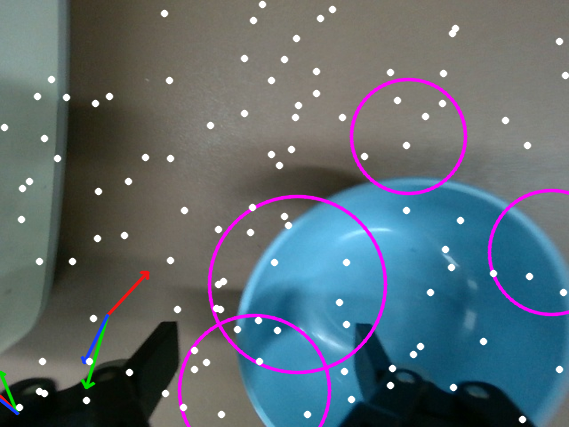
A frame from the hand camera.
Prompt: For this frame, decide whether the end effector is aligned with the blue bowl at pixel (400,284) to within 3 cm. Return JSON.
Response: {"answer": false}

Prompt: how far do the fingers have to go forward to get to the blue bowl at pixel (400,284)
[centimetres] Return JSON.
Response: {"answer_cm": 1.3}

